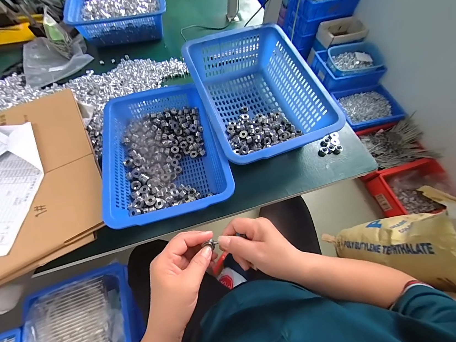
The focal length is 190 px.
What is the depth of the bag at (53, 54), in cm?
59.7
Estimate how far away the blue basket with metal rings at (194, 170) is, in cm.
43.3
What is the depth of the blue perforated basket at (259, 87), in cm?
48.8
